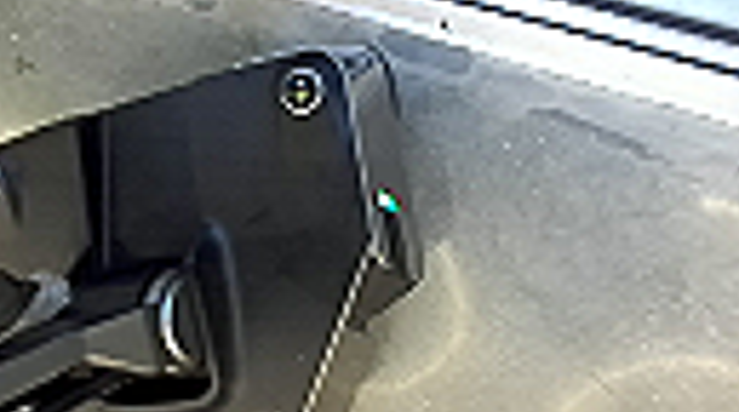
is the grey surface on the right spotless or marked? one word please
marked

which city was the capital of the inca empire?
cusco was the capital of the inca empire.

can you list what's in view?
there's a dark, angular object with a small round fitting on it, a grey surface, and a whitish strip with dark lines.

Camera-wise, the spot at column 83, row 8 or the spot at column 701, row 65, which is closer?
spot at column 701, row 65

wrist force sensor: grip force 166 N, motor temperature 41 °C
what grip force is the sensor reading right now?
166 n

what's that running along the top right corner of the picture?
it's a pale, whitish strip with dark lines along it, like a sill or track.

